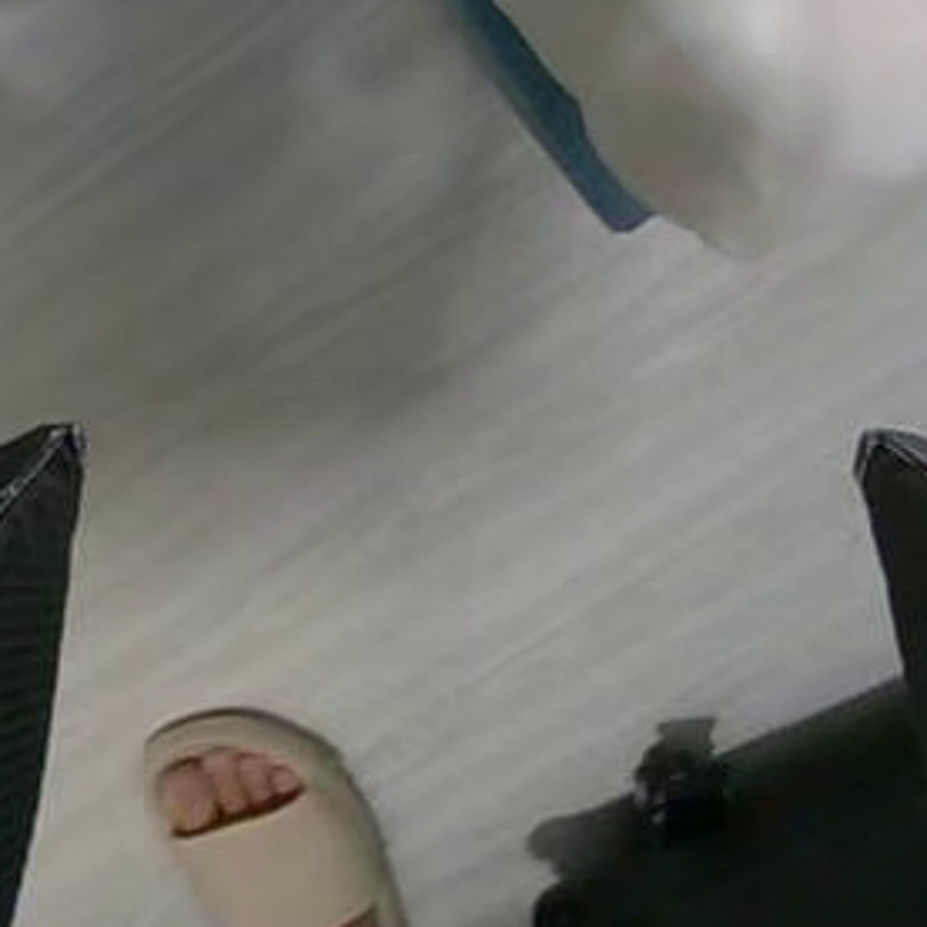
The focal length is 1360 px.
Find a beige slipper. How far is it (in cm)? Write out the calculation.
Position in the image: (286, 875)
Edge pixels: (197, 896), (363, 801)
Span in pixels = sqrt((363 - 197)**2 + (896 - 801)**2) = 191 px
Actual span ~ 9.8 cm
Depth = focal length * actual span / span in pixels = 1360 * 9.8 / 191 = 69.8 cm
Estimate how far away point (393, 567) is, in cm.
67.0
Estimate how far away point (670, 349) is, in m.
0.637
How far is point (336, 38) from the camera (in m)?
0.553
